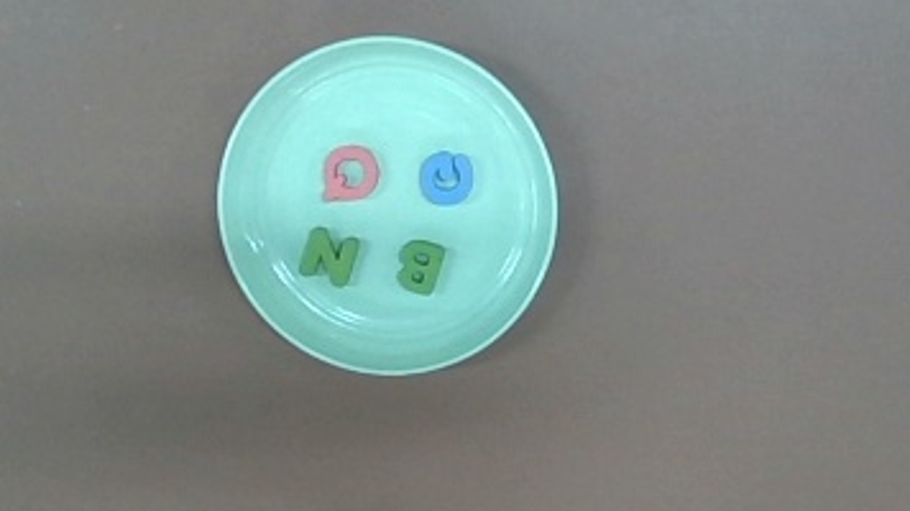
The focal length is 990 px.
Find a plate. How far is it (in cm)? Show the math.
Pixel: (387, 175)
Opposite edges: (218, 205), (555, 205)
Size in pixels = 555 - 218 = 337 px
Physical size ≈ 19.7 cm
Depth = focal length * physical size / size in pixels = 990 * 19.7 / 337 = 57.9 cm
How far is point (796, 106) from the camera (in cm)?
58.0
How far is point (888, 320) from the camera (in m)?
0.61
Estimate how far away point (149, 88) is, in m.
0.59
